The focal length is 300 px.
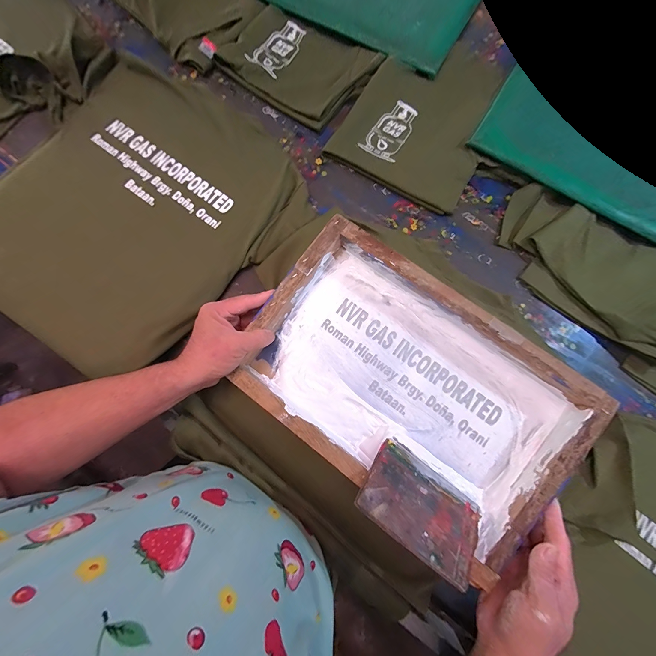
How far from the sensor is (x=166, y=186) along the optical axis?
507mm

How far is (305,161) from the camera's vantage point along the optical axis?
553mm

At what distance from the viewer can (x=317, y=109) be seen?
1.819ft

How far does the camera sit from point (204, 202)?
504 mm

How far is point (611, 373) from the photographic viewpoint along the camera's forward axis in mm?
493

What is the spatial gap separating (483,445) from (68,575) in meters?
0.439

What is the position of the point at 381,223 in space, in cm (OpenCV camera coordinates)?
(9.5, -18.4, 52.9)

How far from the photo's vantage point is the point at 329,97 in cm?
55.7

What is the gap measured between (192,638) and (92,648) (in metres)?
0.062

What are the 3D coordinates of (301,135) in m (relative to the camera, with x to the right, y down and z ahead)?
(-0.050, -0.361, 0.562)

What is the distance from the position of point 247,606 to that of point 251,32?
0.866 meters

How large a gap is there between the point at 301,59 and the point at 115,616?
0.813m

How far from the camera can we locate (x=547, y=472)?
1.187ft

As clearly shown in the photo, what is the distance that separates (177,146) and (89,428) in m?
0.471

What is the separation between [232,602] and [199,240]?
18.24 inches

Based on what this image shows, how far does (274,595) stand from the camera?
289 millimetres

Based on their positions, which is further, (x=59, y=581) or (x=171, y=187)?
(x=171, y=187)

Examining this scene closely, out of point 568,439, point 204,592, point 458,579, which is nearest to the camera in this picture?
point 204,592

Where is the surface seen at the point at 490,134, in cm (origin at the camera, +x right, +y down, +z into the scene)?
(28.8, -34.2, 53.2)

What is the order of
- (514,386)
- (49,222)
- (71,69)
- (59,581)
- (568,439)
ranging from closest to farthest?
(59,581), (568,439), (514,386), (49,222), (71,69)

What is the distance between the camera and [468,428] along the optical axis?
41.2 centimetres

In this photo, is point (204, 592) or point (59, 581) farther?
point (204, 592)

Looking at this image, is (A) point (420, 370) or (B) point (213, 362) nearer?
(B) point (213, 362)
